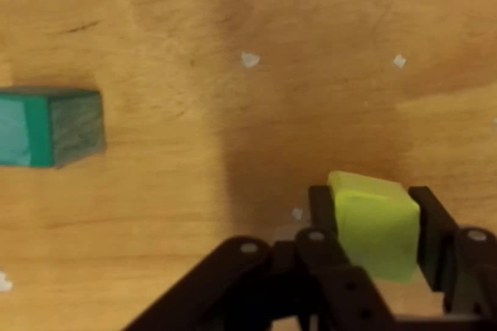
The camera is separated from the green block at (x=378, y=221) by 15.1 cm.
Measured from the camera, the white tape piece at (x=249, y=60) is 19.1 cm away.
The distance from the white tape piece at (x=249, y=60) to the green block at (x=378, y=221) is 9.0 cm.
